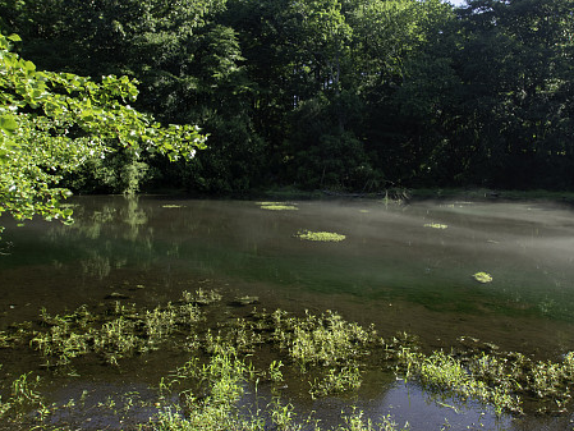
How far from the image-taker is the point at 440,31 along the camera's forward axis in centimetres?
4328

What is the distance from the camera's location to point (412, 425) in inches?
260

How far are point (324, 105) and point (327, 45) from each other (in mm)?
5896

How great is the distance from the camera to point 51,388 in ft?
24.7

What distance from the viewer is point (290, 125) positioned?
4567cm

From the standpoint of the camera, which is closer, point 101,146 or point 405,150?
point 101,146

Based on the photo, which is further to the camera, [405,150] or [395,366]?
[405,150]

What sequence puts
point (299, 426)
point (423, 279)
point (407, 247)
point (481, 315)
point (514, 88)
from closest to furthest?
point (299, 426) < point (481, 315) < point (423, 279) < point (407, 247) < point (514, 88)

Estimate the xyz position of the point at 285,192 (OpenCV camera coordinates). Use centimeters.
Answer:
(-5, -198, 4111)

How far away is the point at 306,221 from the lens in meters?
26.0

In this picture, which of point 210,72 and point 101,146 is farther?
point 210,72

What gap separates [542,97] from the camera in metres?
38.0

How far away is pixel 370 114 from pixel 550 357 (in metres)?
39.1

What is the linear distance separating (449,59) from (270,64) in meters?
17.0

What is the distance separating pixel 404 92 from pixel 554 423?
37889 mm

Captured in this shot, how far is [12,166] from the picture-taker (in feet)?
29.4

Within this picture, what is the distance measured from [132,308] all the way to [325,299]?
4453mm

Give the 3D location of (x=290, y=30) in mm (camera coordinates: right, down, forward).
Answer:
(382, -16571, 42966)

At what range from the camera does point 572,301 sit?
40.3 feet

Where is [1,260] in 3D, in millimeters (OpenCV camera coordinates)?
(-8586, 1311, 15462)

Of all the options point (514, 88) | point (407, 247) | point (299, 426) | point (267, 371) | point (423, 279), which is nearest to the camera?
point (299, 426)

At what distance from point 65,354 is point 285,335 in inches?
151

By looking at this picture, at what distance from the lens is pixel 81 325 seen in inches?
397
